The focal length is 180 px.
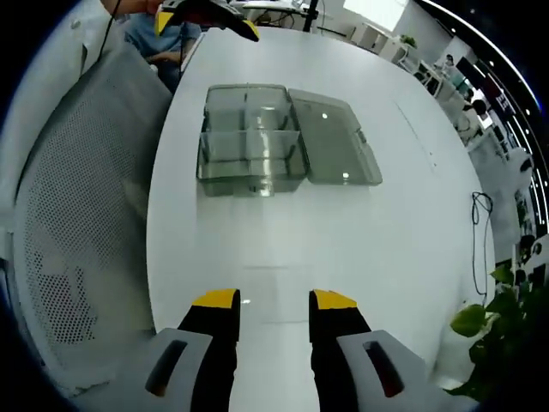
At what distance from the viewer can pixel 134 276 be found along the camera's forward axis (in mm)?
152

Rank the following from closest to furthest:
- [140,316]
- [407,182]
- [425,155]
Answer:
[140,316] → [407,182] → [425,155]

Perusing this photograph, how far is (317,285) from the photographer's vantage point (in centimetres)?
19.2

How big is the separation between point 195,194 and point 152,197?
60 mm

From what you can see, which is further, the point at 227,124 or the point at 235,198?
the point at 227,124

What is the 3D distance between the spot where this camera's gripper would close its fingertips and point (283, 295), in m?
0.066

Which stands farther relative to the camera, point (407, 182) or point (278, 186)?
point (407, 182)

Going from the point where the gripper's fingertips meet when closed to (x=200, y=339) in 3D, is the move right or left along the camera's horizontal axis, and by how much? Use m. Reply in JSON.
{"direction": "left", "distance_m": 0.033}

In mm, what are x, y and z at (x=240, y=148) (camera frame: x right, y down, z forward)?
(-47, -84, 233)

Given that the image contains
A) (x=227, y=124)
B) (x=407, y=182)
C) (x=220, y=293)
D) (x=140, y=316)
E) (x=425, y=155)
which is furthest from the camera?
(x=425, y=155)

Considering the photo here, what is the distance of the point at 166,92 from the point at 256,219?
0.294 metres

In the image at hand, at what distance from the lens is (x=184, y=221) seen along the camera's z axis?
19.1 centimetres

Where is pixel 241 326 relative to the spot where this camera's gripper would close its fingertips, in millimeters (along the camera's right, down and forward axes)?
(-40, 64, 38)

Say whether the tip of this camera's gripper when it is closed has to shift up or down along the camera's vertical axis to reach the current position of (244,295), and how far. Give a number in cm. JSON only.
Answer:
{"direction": "down", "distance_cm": 3.0}

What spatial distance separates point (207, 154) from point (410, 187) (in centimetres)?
34.6

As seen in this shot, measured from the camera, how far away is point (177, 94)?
255mm

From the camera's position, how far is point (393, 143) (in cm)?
30.2

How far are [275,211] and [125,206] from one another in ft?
0.630

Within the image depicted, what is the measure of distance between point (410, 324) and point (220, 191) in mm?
348

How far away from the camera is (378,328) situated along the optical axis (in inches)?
7.12

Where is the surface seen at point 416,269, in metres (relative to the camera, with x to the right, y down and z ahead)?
(0.232, 0.099, 0.219)

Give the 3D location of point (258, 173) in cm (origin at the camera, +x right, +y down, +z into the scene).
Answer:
(-2.1, -4.5, 22.3)

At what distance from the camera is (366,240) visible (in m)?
0.220

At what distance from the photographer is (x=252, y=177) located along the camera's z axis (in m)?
0.171

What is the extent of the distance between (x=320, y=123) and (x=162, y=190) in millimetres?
237

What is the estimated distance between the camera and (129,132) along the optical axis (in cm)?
18.4

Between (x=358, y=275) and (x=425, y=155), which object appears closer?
(x=358, y=275)
